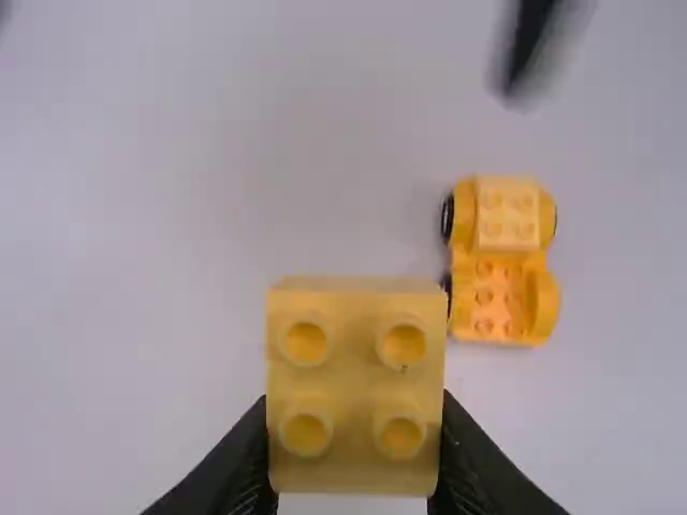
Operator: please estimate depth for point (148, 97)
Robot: 300 millimeters
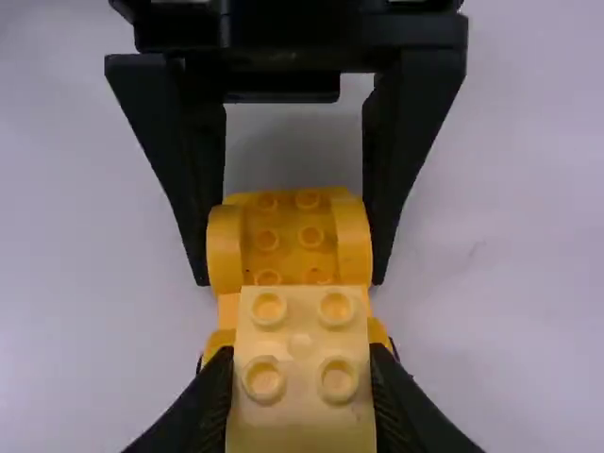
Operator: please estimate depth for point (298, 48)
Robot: 99 millimeters
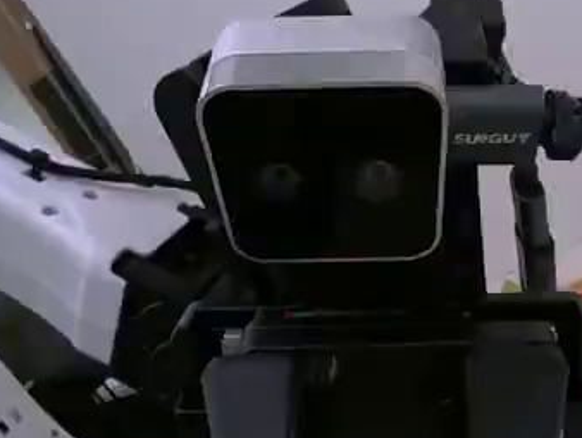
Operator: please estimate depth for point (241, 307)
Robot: 173 millimeters
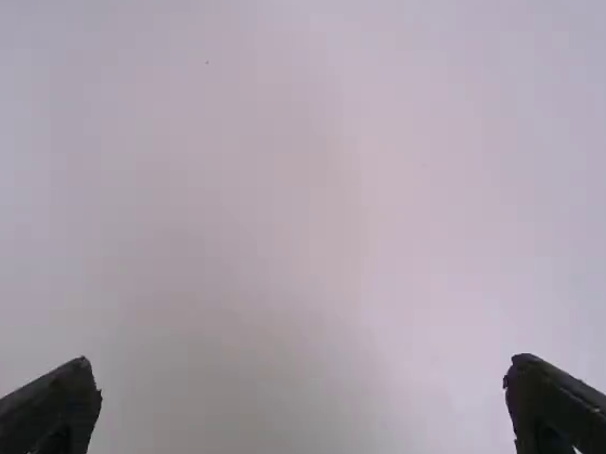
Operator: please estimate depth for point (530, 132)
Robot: 224 millimeters
